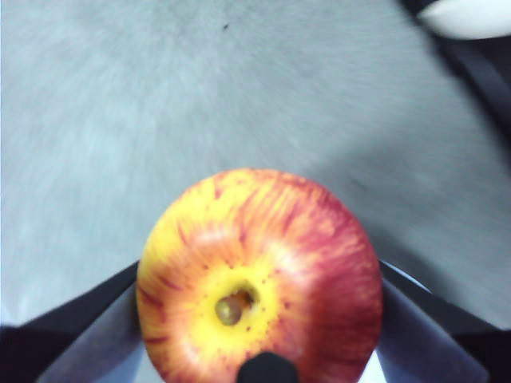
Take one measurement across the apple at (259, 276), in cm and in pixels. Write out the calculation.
Actual size ≈ 6.2 cm
Edge pixels: (137, 276), (379, 276)
Size in pixels = 379 - 137 = 242 px
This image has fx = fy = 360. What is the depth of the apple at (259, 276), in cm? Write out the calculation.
Depth = focal length × actual size / size in pixels = 360 × 6.2 / 242 = 9.2 cm
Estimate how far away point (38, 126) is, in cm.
24.4
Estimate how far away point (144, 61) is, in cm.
24.2
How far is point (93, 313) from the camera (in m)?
0.084
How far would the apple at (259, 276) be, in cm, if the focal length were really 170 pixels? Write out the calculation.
Depth = focal length × actual size / size in pixels = 170 × 6.2 / 242 = 4.4 cm
